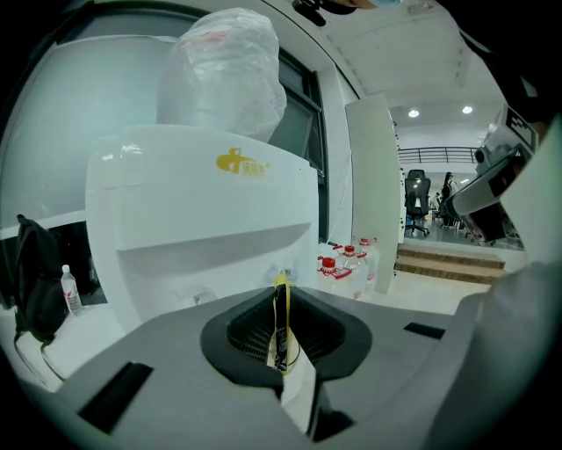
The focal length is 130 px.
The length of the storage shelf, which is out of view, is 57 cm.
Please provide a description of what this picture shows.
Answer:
The picture shows a wide-angle indoor view of a white appliance with a yellow logo and a plastic-covered object on top, with red-capped bottles, a black bag, steps and a black chair nearby.
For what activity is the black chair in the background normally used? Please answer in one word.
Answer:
Sitting
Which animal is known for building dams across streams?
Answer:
The beaver
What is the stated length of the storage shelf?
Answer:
57 cm
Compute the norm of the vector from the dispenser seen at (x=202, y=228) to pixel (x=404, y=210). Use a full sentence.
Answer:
The dispenser seen at (x=202, y=228) and pixel (x=404, y=210) are 229.0 cm apart.
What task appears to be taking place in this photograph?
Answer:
A gripper appears to be operating in front of a large white appliance, although the exact task is unclear.
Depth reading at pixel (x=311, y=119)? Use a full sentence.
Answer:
The image puts pixel (x=311, y=119) at a depth of 133.7 cm.
